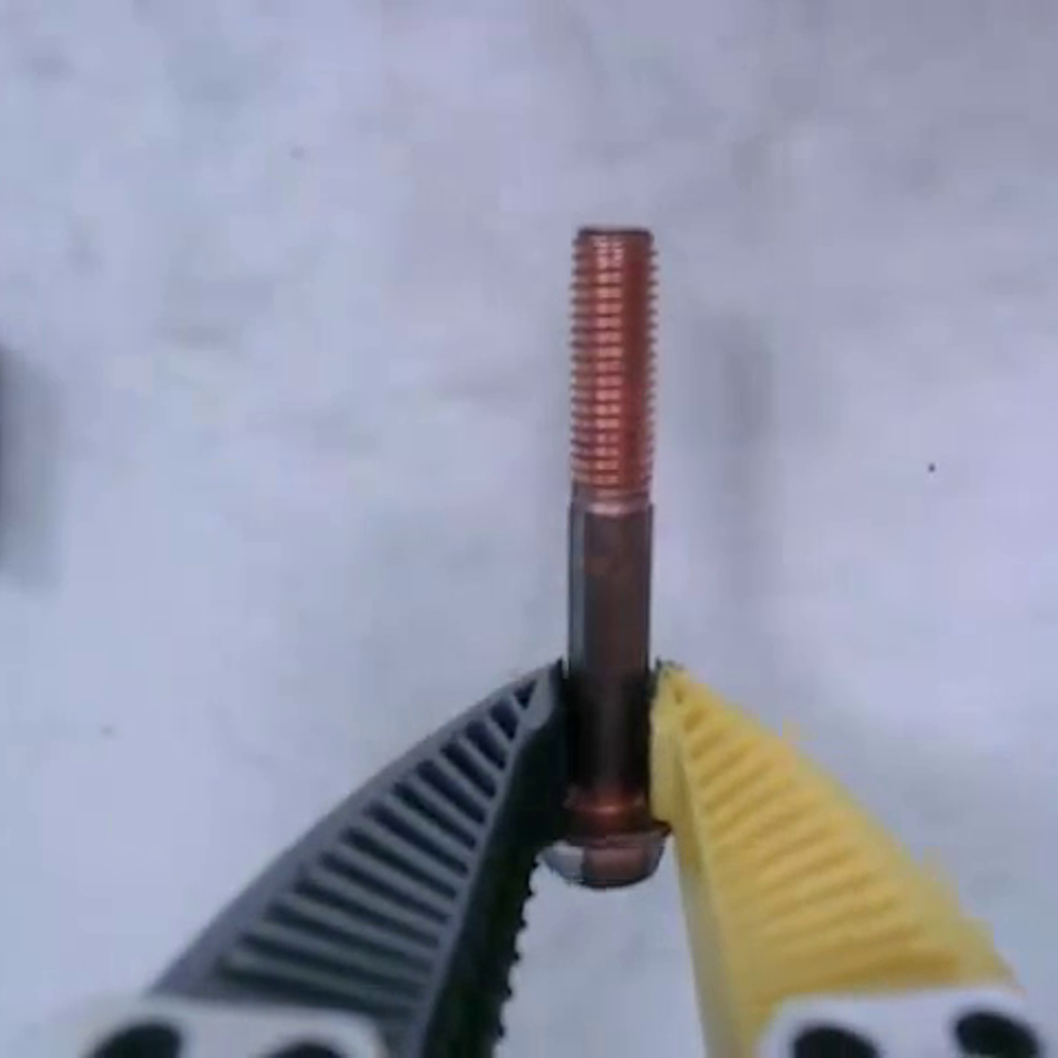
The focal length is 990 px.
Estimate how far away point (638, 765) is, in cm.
12.0
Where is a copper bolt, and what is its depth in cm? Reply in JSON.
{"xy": [613, 836], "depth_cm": 11.8}
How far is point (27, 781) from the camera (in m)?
0.171
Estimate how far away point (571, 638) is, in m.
0.119
